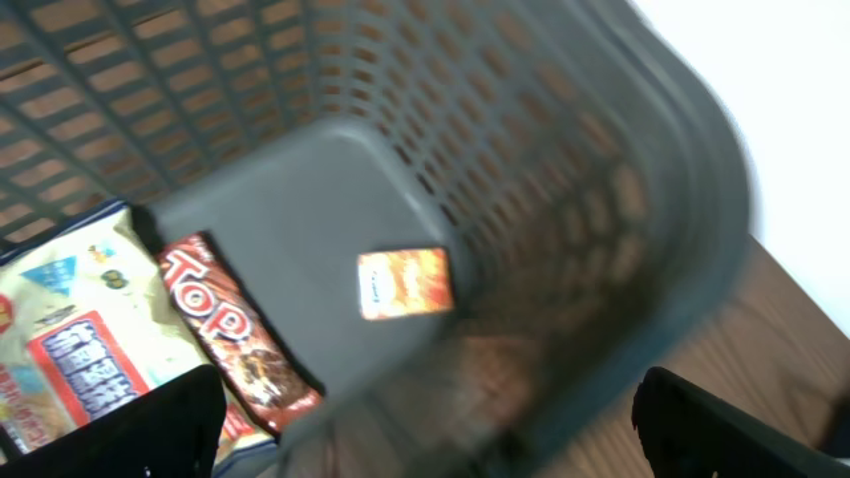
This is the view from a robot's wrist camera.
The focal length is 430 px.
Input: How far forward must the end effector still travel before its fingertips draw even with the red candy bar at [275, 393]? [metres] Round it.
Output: 0.17 m more.
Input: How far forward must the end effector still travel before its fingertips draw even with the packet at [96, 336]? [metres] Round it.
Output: 0.17 m more.
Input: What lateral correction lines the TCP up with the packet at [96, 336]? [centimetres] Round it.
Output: Just about 23 cm left.
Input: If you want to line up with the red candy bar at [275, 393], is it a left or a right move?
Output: For the red candy bar at [275, 393], it's left.
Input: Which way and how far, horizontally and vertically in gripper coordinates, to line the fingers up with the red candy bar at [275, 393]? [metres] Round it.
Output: Move 0.12 m left and 0.18 m down.
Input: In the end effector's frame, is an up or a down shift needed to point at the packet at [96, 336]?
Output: The gripper should go down.
